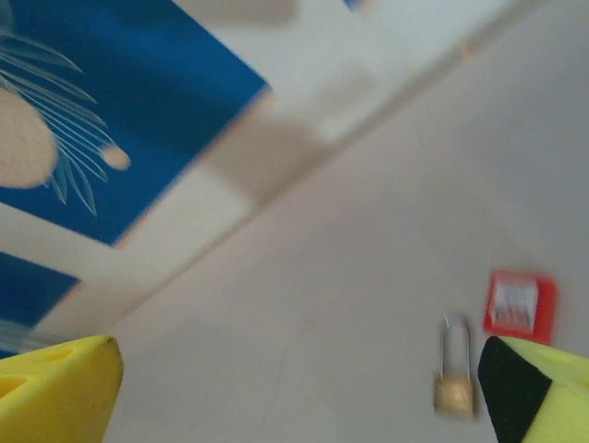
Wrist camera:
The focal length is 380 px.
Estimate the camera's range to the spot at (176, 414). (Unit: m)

0.532m.

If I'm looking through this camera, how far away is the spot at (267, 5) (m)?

0.402m.

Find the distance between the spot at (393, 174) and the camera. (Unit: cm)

43.7cm.

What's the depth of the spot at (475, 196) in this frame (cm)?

34.7cm.

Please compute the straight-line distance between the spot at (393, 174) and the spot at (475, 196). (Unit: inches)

4.3in.

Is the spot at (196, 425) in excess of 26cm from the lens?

Yes.

